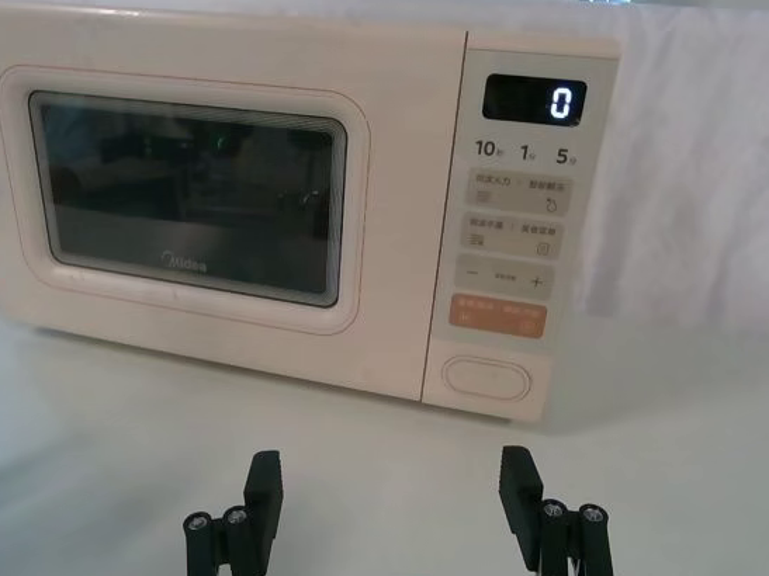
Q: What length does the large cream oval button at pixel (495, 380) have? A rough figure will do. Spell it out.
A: Fifty-six millimetres
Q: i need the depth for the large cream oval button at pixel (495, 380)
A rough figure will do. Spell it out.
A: Three hundred sixty-five millimetres
